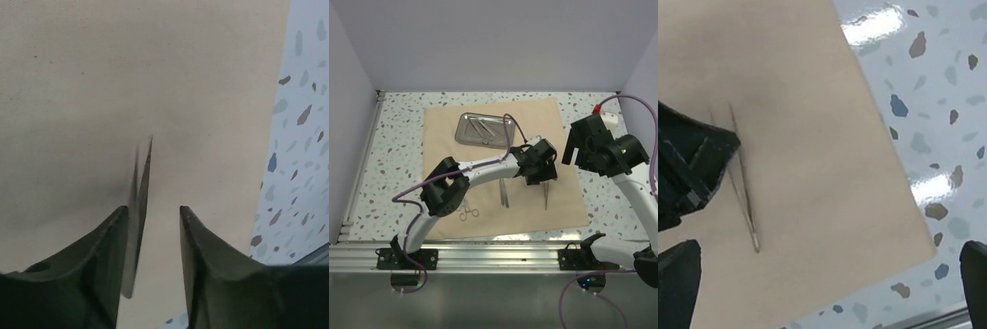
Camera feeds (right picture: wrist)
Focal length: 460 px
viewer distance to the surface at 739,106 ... 0.39 m
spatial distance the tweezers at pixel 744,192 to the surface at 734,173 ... 0.02 m
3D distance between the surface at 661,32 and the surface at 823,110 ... 0.15 m
